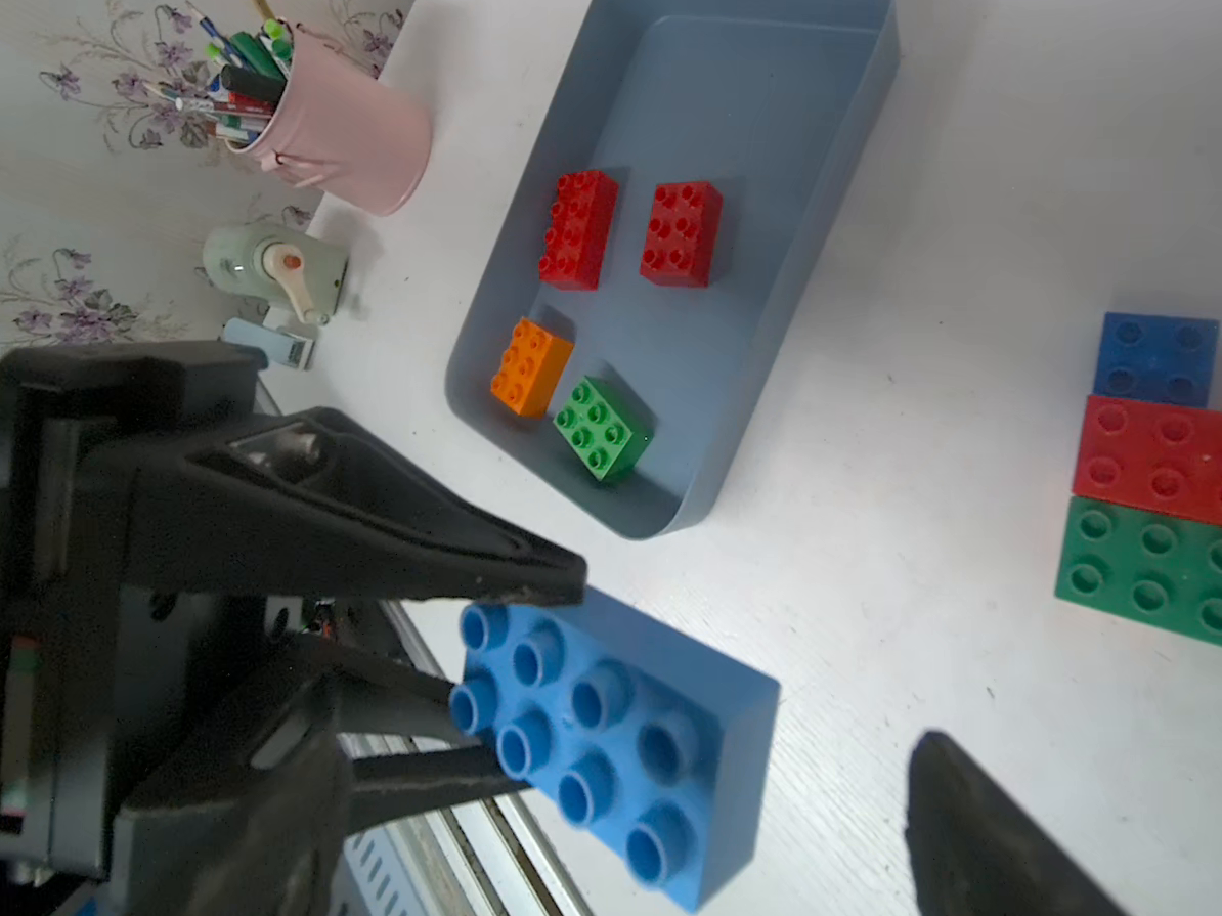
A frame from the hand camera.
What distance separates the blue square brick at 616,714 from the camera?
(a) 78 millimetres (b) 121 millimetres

b

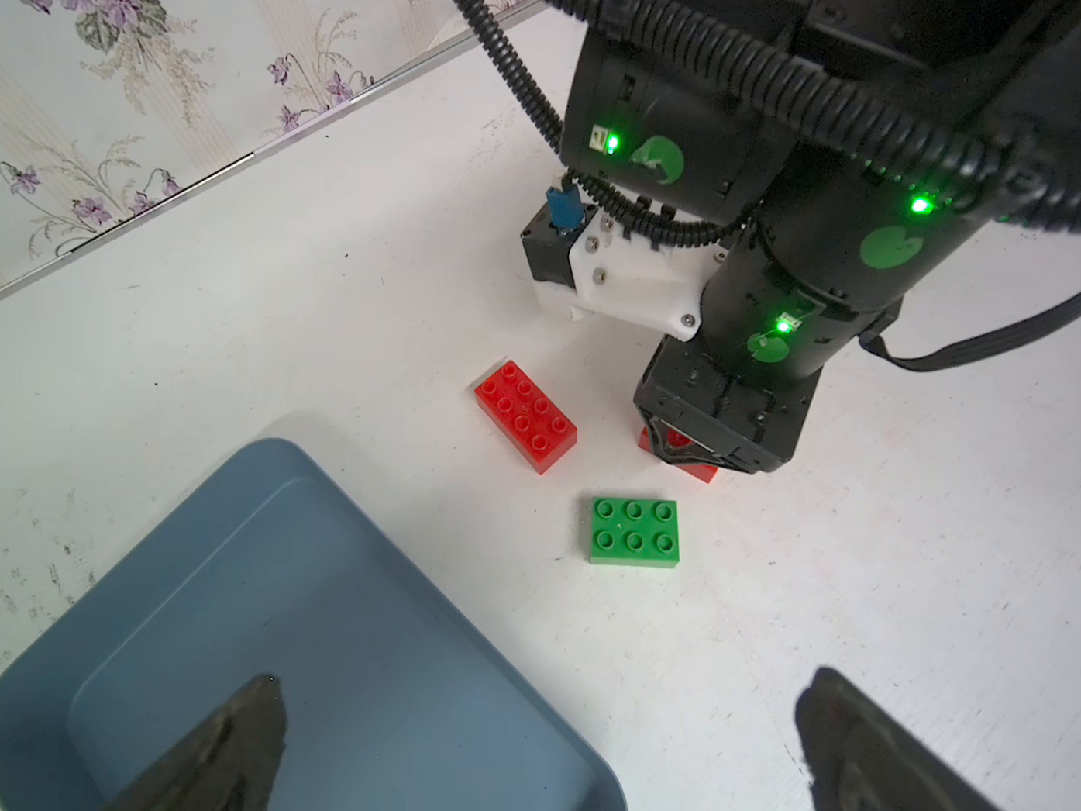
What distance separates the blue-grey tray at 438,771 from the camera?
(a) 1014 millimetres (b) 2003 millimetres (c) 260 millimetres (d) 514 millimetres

c

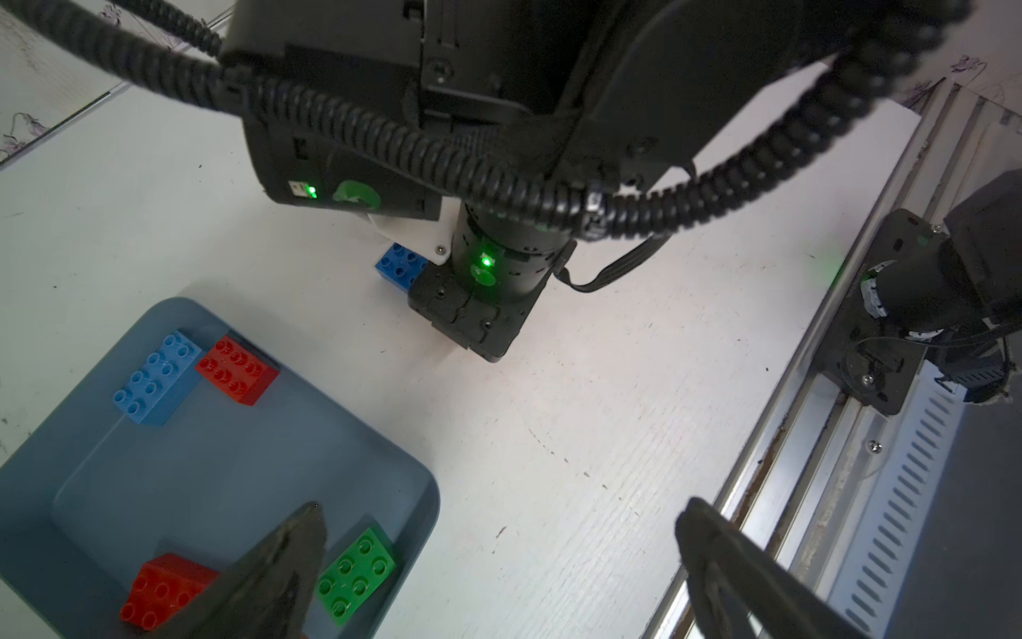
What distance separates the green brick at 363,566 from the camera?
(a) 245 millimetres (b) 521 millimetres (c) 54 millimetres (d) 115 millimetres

a

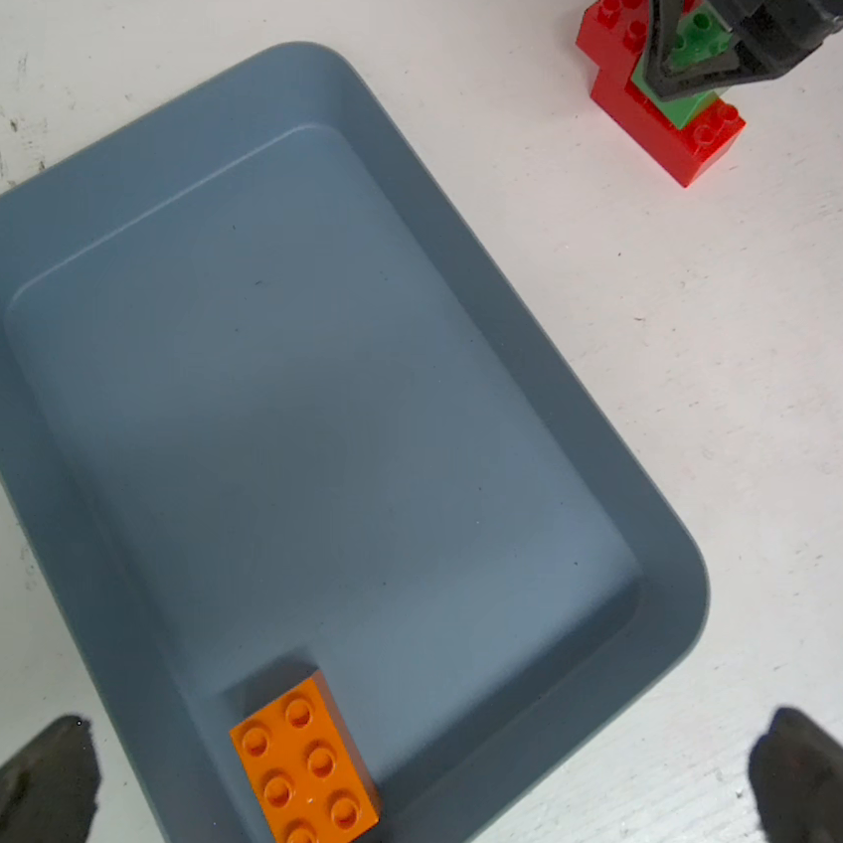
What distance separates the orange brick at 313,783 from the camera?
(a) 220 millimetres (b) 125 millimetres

a

